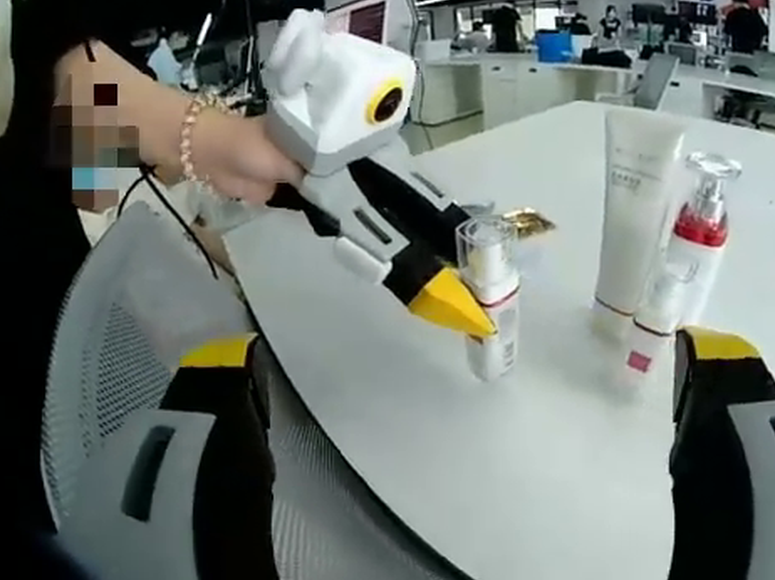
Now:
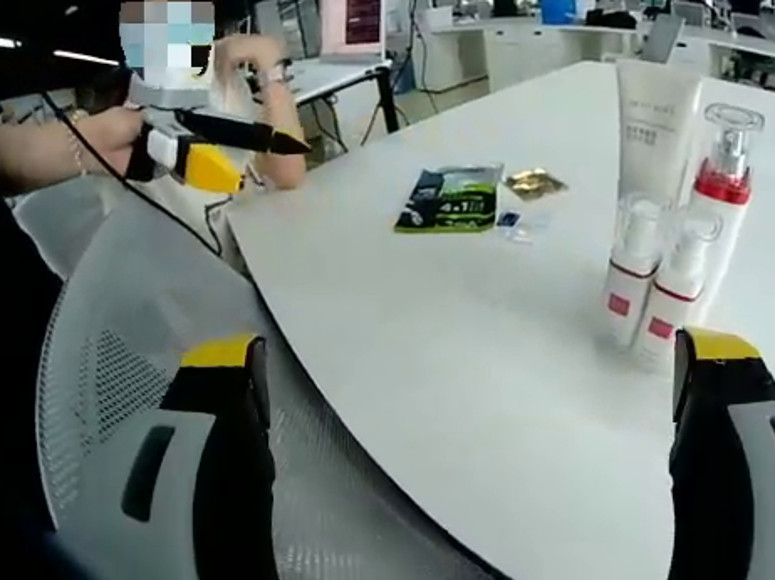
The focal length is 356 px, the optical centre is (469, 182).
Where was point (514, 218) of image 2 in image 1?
hidden
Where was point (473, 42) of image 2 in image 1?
[470, 77]
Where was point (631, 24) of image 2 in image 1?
[626, 63]
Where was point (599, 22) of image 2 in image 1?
[594, 61]
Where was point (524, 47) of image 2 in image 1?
[519, 84]
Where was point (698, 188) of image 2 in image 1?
[677, 232]
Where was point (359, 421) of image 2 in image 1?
[349, 442]
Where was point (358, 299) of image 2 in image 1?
[350, 326]
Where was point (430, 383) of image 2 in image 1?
[418, 408]
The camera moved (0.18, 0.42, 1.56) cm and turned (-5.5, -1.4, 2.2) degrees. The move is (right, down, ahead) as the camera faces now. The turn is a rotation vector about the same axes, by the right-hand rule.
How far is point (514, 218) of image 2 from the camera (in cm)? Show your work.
In image 1: hidden, so can't triangulate
Estimated depth ≈ 39.6 cm
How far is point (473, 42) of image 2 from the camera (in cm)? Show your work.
In image 1: (470, 77)
Lens distortion: too large to triangulate
Estimated depth ≈ 376.6 cm
